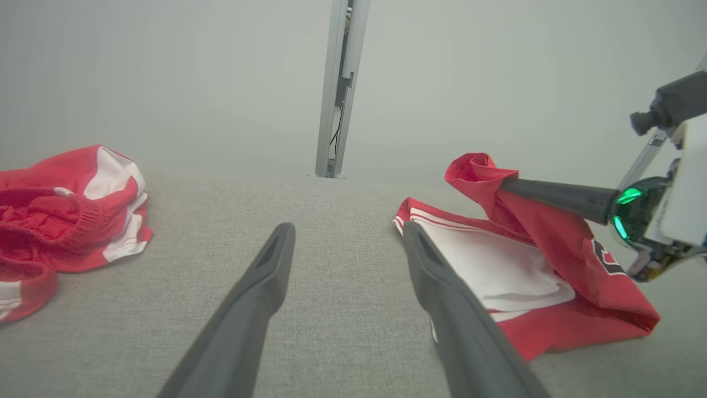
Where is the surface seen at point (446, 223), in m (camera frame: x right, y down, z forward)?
(0.106, 0.014, 0.314)

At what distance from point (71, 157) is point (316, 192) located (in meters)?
0.262

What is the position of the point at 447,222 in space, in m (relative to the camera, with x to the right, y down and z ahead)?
(0.108, 0.013, 0.316)

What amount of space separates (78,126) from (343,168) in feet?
2.001

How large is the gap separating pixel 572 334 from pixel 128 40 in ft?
2.683

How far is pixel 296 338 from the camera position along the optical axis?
0.187 meters

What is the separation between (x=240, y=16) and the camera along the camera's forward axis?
1.695 ft

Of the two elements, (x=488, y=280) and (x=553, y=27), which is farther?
(x=553, y=27)

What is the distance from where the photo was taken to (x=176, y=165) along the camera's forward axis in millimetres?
644

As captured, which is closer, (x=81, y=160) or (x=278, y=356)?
(x=278, y=356)

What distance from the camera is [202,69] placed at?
552mm

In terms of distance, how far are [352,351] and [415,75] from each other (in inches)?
24.87

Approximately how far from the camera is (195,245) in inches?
9.60

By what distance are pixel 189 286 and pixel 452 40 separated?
0.695 m

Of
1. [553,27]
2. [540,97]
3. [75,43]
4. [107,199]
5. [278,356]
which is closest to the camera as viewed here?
[278,356]

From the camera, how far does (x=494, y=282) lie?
0.254 m

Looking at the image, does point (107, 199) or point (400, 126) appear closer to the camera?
point (107, 199)

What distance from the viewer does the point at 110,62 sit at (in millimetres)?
514

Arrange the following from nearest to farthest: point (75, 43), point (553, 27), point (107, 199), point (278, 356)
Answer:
point (278, 356), point (107, 199), point (75, 43), point (553, 27)

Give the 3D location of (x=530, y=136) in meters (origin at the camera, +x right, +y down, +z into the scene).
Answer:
(0.498, -0.213, 0.754)

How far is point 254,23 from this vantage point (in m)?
0.527

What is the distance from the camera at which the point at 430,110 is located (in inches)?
26.92

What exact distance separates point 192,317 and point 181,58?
574mm
